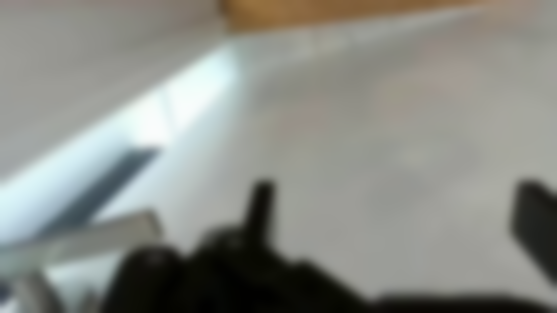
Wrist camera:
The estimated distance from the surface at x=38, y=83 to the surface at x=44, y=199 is 31cm.
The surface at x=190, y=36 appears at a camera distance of 89cm.
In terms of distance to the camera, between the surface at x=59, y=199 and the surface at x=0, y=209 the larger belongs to the surface at x=59, y=199.
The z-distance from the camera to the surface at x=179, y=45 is 83cm.
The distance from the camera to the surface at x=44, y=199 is 71cm.
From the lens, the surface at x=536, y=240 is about 14cm away.
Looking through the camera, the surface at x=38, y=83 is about 46cm away.
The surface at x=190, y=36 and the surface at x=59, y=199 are 39cm apart.
